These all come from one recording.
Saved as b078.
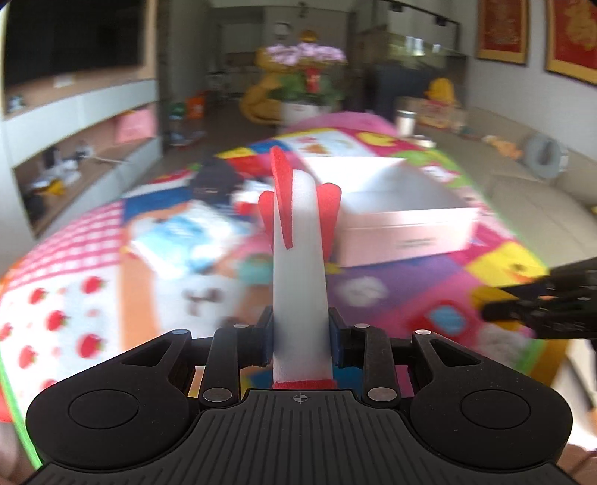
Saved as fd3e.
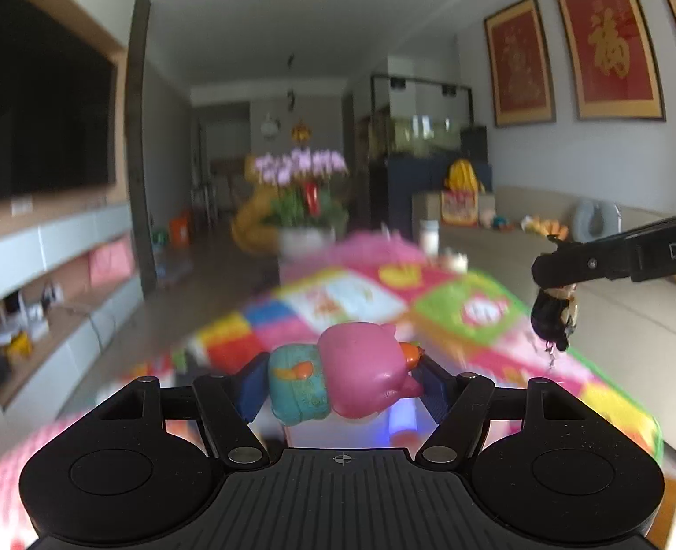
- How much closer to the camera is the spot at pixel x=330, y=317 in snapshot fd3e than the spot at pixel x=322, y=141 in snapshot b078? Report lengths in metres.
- 0.094 m.
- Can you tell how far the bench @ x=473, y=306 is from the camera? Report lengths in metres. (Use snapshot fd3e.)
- 0.627 m.
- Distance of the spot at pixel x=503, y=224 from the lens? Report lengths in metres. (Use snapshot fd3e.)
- 1.797 m.
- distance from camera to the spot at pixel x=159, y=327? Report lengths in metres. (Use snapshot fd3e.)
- 1.730 m.
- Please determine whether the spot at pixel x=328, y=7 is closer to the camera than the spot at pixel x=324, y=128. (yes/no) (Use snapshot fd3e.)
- Yes.
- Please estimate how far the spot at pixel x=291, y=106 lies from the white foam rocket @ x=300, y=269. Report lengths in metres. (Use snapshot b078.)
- 1.321 m.
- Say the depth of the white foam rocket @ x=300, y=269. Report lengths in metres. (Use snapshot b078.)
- 0.142 m.
